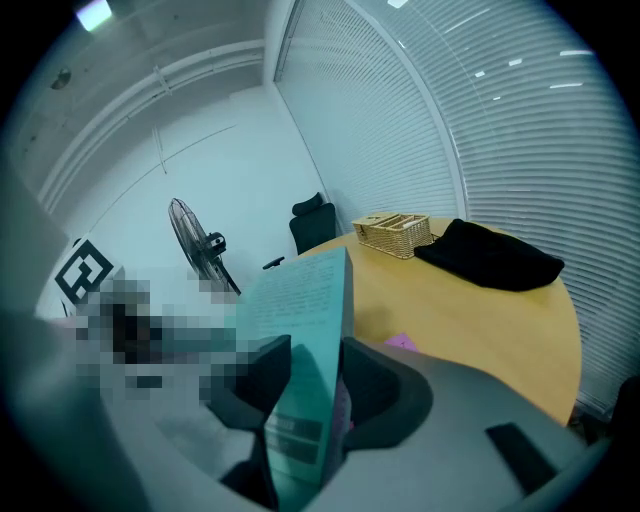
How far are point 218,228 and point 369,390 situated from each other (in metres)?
1.615

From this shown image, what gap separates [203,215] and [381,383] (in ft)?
5.519

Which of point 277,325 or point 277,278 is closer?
point 277,325

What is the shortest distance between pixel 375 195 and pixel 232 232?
128.0 centimetres

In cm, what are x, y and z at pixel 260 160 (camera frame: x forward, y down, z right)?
(124.5, -95.6, -57.6)

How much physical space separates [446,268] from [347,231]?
44.34 inches

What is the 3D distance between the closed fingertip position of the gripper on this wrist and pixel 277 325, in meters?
0.037

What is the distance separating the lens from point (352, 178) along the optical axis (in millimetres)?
936

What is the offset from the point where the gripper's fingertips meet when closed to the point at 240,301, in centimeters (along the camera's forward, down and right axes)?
(5.3, -0.6, -8.5)

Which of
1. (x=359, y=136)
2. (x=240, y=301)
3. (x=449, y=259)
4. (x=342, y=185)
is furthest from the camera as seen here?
(x=342, y=185)

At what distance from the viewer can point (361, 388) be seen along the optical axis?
7.1 cm

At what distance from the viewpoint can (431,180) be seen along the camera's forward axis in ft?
1.649

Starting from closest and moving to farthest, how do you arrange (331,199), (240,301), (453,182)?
(240,301)
(453,182)
(331,199)

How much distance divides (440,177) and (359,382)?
71.5 cm

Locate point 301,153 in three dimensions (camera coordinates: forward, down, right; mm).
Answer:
(1270, -1021, -183)

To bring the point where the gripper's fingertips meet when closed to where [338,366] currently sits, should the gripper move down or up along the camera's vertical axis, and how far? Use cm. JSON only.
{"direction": "down", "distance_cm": 2.0}

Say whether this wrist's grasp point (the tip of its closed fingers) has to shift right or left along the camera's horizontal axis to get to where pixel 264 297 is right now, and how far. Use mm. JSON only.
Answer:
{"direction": "left", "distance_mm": 53}

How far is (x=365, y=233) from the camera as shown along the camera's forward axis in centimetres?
54.5

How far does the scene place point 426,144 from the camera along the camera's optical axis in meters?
0.432

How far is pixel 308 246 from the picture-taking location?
1.422 meters

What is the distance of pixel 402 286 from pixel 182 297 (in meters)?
1.908

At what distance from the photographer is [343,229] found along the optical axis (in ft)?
4.631

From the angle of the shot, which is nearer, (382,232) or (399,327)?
(399,327)

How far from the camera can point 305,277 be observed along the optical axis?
15.4 centimetres

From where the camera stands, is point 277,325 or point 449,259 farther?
point 449,259

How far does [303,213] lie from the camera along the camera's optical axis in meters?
1.421

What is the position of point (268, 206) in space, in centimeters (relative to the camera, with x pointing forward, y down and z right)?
(138.2, -52.1, -50.5)
